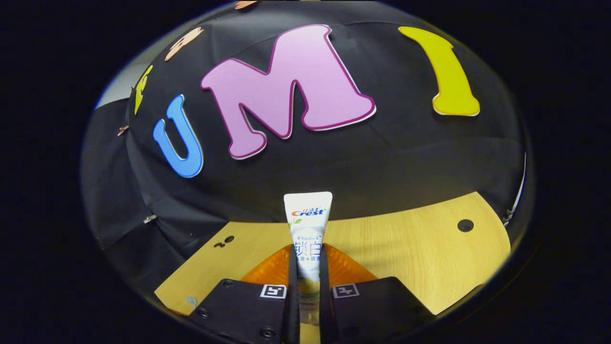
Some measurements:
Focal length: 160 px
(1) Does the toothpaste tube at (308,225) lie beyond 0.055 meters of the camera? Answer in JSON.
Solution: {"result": true}
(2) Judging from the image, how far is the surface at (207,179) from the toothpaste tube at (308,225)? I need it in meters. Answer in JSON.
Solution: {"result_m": 0.495}
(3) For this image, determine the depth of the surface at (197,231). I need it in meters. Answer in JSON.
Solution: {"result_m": 0.689}
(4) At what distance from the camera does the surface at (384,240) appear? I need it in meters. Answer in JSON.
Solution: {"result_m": 0.326}
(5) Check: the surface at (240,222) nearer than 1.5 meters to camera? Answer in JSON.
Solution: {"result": true}
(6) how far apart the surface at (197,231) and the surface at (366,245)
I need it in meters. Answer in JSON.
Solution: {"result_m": 0.891}
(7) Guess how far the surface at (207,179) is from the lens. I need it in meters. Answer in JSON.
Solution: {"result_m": 0.473}
